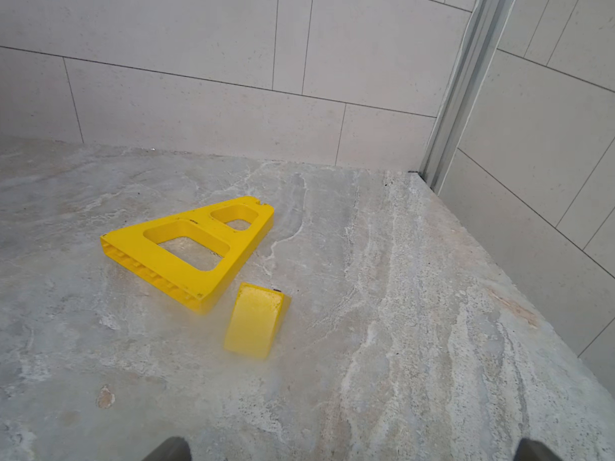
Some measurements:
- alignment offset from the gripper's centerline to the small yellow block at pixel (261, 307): Left by 6.1 cm and down by 3.7 cm.
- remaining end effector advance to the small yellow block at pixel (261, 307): 12.0 cm.
